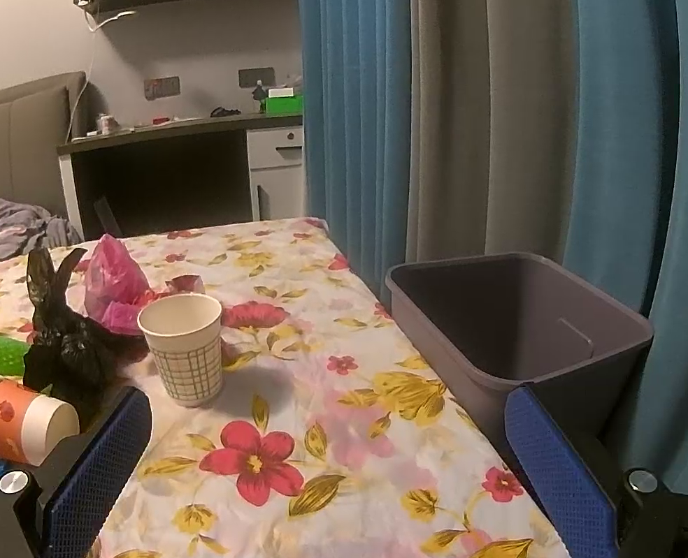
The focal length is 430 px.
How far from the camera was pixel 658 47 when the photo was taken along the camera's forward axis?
0.290 m

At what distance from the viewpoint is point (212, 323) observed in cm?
31.6

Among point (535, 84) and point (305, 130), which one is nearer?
point (535, 84)

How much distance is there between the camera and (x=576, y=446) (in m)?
0.075

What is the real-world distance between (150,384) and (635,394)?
1.544 feet

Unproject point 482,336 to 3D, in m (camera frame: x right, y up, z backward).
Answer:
(0.186, -0.078, -0.557)

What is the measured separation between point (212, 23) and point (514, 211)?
6.063 ft

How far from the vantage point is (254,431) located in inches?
12.33

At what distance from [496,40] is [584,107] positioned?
0.144m

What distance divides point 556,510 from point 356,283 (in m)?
0.483

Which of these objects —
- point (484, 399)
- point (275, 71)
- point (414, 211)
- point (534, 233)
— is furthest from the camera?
point (275, 71)

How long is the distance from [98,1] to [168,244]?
1470 mm

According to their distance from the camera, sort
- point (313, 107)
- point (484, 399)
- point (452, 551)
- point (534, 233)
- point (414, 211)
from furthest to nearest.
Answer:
point (313, 107) > point (414, 211) > point (534, 233) > point (484, 399) > point (452, 551)

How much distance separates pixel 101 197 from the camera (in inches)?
63.21

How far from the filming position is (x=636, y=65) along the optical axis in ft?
1.042

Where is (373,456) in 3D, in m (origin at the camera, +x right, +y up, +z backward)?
(0.021, -0.126, -0.290)

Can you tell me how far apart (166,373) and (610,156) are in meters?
0.483

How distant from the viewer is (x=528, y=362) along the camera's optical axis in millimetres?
558

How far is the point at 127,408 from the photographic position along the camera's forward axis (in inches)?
3.54

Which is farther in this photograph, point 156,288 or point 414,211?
point 414,211

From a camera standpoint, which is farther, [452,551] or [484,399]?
[484,399]

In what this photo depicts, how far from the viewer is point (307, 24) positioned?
126.7cm

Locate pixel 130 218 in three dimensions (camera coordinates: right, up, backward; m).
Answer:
(-0.930, 0.265, -1.714)
